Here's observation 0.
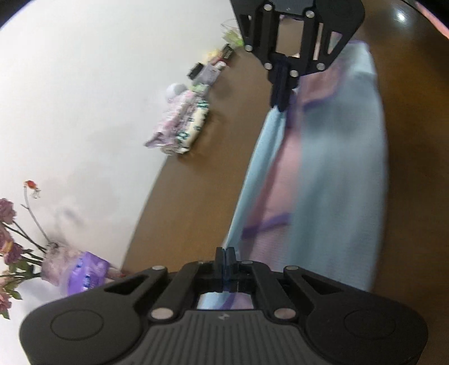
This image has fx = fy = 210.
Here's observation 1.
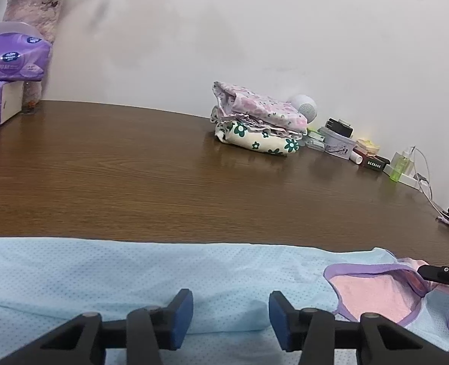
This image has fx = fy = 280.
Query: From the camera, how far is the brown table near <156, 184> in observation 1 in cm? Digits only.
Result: 30.6
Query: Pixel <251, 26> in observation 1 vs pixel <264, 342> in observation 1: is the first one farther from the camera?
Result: Yep.
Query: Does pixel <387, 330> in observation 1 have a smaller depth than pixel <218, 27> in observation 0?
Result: Yep.
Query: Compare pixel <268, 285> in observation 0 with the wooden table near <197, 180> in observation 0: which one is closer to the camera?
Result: pixel <268, 285> in observation 0
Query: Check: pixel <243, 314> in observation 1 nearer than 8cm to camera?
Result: Nope.
